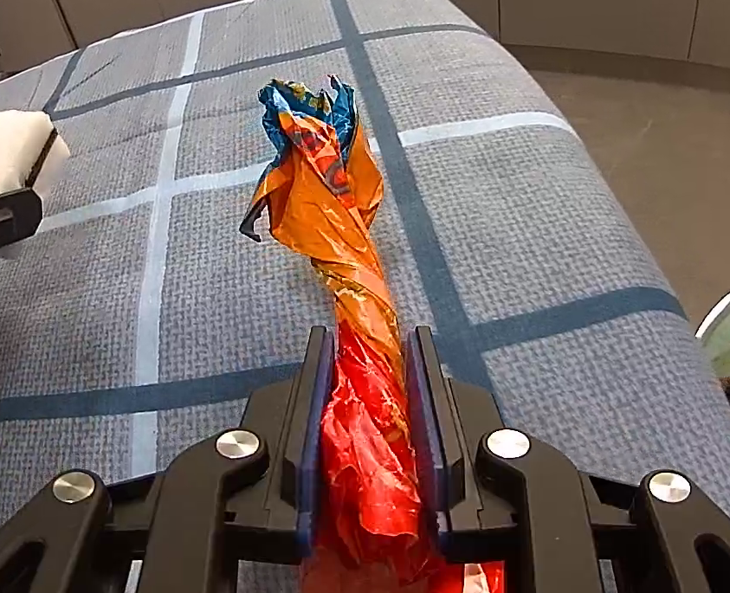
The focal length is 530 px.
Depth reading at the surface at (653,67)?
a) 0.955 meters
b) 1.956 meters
a)
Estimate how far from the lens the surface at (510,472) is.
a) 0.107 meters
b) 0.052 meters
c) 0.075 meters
c)
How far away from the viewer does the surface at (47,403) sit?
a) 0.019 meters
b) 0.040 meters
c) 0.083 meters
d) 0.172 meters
d)
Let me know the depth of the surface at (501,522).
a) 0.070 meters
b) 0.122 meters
a)
